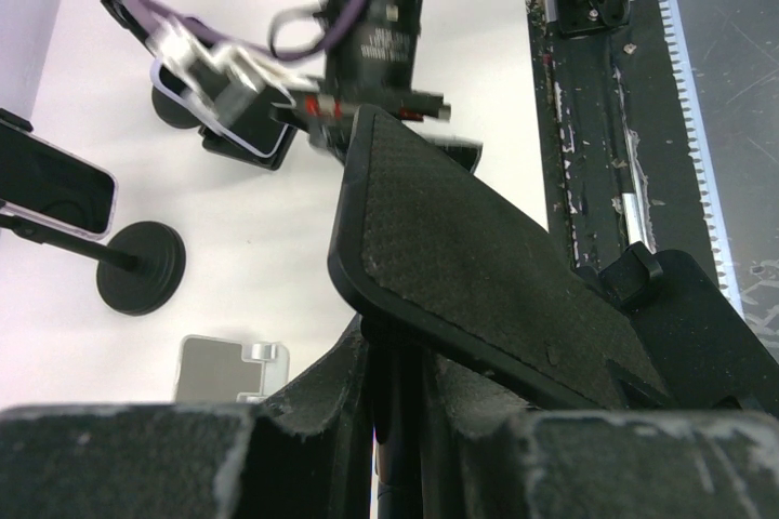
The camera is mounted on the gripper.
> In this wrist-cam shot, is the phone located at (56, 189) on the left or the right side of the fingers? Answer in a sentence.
Aligning the TCP with the phone located at (56, 189) requires a shift to the left.
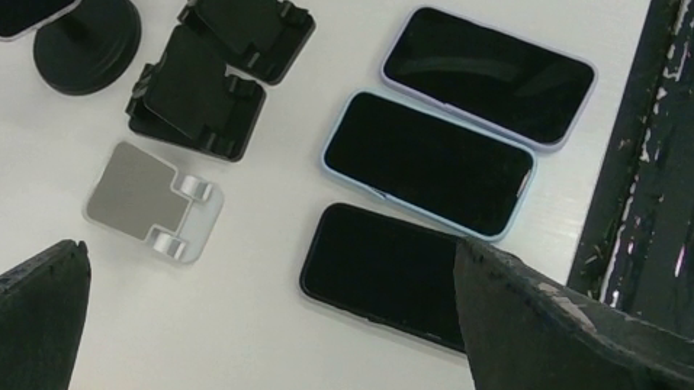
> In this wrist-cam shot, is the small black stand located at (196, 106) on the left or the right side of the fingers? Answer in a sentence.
Aligning the TCP with the small black stand located at (196, 106) requires a shift to the left.
